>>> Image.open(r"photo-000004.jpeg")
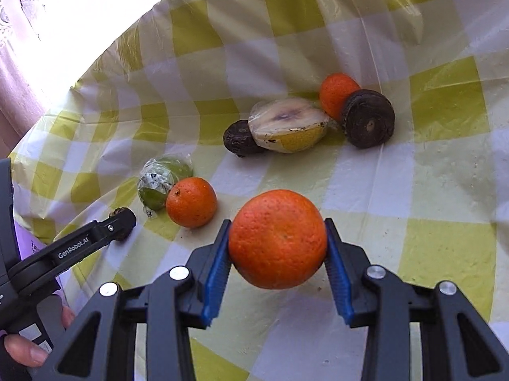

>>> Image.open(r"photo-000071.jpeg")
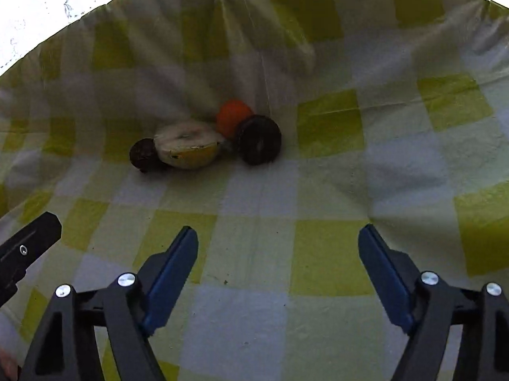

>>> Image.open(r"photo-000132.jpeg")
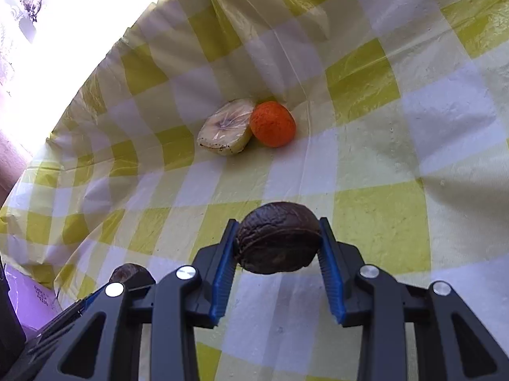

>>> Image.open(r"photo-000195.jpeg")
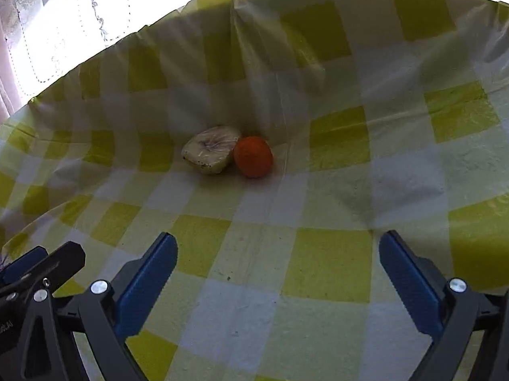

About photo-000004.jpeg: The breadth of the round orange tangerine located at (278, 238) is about 4.0 cm.
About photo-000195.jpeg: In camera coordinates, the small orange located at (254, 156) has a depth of 22.2 cm.
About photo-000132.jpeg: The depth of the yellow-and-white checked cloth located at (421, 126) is 13.3 cm.
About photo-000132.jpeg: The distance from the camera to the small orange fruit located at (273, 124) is 19.5 cm.
